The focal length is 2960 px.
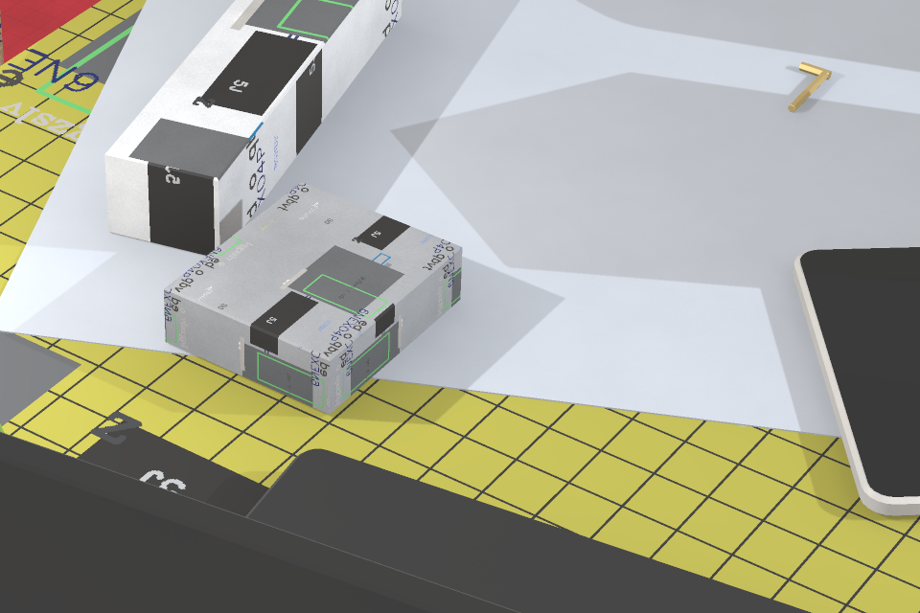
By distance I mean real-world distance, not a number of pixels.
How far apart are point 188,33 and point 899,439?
376mm

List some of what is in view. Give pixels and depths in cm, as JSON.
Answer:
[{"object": "box", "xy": [313, 296], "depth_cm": 104.3}]

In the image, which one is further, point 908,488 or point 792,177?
point 792,177

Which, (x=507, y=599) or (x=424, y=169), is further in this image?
(x=424, y=169)

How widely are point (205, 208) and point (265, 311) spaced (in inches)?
2.82

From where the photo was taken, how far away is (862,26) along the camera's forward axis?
1253 mm

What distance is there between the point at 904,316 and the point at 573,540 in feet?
0.594

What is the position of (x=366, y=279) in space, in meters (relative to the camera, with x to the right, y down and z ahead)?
(-0.033, -0.010, 1.052)

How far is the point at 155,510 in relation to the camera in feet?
2.208

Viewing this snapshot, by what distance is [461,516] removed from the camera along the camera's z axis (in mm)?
971

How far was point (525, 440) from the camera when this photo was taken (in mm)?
1023

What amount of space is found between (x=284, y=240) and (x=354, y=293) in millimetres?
41

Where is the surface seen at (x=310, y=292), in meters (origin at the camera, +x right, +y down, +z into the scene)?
(-0.053, -0.005, 1.045)

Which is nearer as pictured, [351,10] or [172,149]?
[172,149]

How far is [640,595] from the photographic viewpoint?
0.943 meters

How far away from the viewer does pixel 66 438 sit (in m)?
1.016

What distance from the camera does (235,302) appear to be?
1039 millimetres

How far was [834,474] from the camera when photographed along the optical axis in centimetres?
101.3
